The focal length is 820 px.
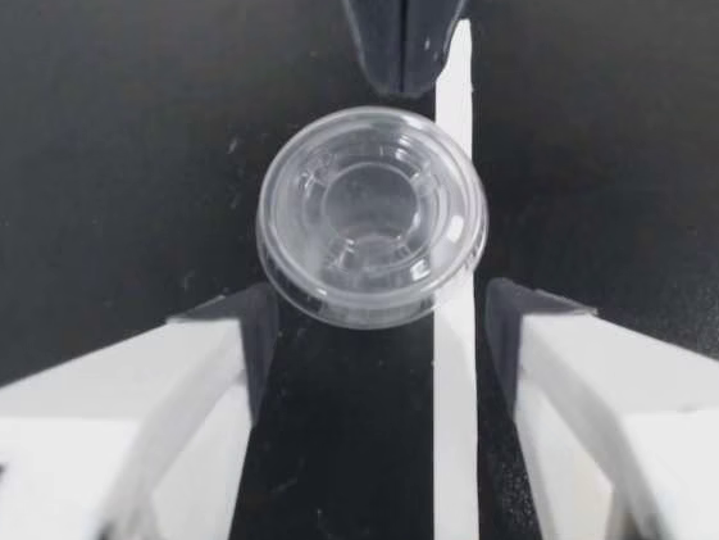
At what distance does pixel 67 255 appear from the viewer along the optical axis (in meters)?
0.188

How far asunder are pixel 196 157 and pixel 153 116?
1.7 cm

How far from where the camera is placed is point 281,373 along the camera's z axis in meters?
0.174

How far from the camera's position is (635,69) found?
200mm

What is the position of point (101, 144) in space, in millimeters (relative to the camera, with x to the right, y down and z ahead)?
(-62, -30, 199)

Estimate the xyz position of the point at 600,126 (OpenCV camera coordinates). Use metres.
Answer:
(0.058, -0.035, 0.194)

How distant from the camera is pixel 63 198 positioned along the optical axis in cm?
19.4

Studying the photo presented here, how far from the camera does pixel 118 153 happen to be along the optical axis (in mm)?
198

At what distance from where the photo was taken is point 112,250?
0.615ft

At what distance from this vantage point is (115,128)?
20.0 centimetres

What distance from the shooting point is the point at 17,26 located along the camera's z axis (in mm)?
215

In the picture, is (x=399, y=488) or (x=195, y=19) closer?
(x=399, y=488)

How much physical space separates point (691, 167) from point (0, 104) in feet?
0.551

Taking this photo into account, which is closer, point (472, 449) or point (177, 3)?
point (472, 449)

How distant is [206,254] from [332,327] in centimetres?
3.4

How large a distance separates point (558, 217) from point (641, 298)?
0.026 m

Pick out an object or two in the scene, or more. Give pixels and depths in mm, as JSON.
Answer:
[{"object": "cup", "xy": [372, 216], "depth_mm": 175}]
